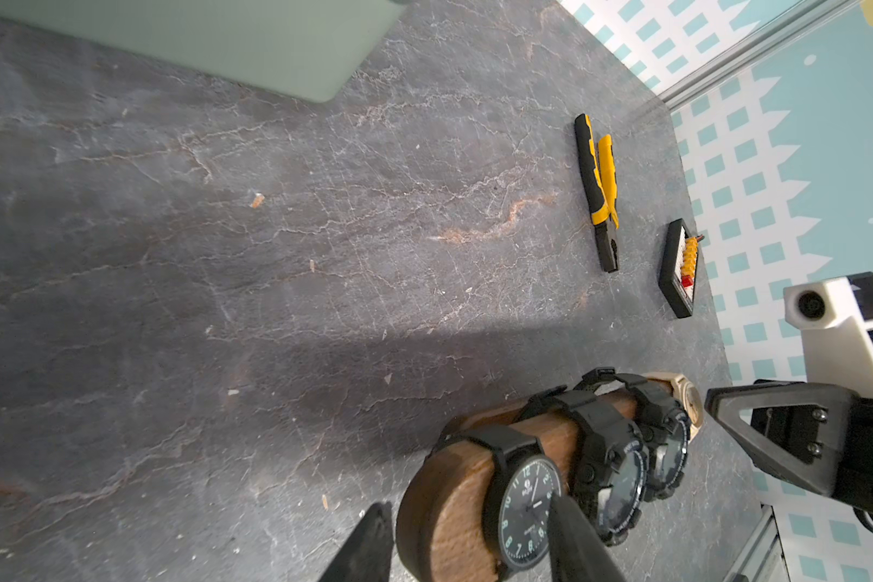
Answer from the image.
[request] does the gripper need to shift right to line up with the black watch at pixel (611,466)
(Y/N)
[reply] Y
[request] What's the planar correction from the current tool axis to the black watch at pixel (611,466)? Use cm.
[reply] right by 6.3 and down by 4.2
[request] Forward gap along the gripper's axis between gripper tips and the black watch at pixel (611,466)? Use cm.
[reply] 5.4
